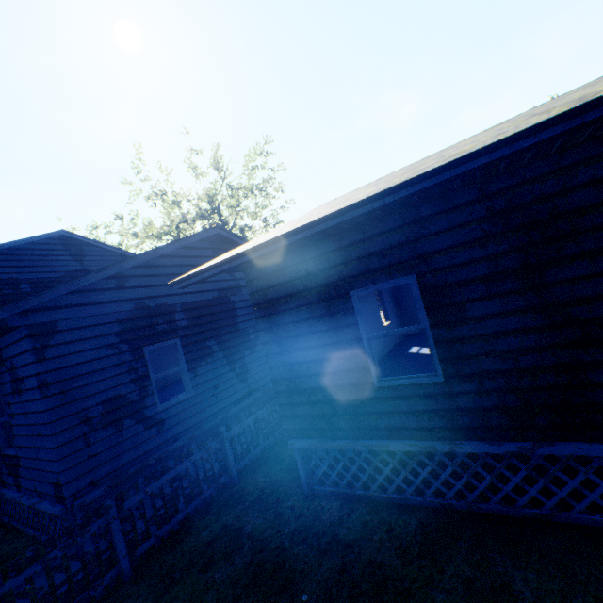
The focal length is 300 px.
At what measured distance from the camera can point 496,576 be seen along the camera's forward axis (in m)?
3.43

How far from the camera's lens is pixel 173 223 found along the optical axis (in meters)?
34.5

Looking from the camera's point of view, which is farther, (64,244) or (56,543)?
(64,244)

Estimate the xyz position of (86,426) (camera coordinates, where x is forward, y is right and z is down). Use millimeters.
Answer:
(6031, -4307, 2497)

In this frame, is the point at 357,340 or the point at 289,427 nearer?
the point at 357,340

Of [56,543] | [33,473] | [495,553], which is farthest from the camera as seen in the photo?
[33,473]

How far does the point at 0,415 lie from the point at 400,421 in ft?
30.1

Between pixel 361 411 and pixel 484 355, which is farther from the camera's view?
pixel 361 411

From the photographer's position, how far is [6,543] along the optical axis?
6.96 metres

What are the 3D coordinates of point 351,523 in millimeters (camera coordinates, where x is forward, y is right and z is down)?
(4789, 801, 3524)

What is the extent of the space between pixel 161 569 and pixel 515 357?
626 centimetres

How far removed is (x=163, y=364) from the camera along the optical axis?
18.3 metres

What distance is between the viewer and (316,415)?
5.52 m

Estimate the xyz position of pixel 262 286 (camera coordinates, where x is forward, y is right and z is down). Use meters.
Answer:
(5.80, -0.75, -0.28)

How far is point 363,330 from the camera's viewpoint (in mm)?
4852

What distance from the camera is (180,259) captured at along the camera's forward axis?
885 centimetres

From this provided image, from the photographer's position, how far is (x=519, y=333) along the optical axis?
3.82 m

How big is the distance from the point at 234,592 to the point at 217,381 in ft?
17.5

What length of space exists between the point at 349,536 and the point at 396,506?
92 cm

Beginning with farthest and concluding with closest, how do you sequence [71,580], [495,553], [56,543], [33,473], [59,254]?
[59,254] → [33,473] → [71,580] → [56,543] → [495,553]

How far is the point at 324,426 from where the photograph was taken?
5453 millimetres

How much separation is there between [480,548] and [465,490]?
745mm

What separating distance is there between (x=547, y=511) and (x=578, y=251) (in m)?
3.38
